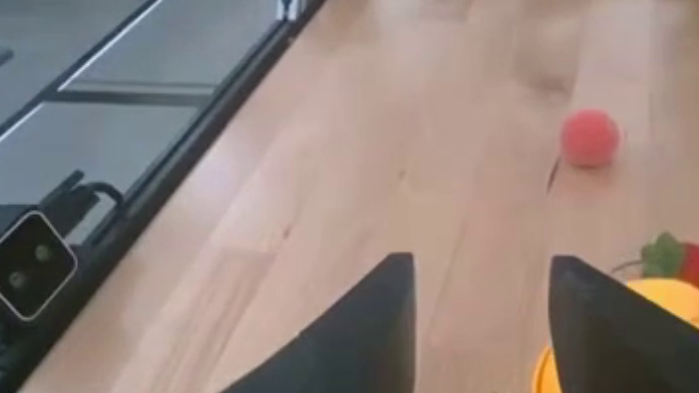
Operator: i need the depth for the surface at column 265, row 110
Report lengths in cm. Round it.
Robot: Approximately 48cm.
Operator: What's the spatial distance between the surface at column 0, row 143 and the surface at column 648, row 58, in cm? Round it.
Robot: Roughly 227cm.
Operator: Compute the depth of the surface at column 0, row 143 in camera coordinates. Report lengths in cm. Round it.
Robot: The depth is 225cm.
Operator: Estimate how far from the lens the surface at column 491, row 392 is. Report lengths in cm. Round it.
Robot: I'd estimate 27cm.
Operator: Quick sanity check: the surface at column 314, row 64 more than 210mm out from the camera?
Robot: yep
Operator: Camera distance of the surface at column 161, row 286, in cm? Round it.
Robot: It's roughly 36cm from the lens.
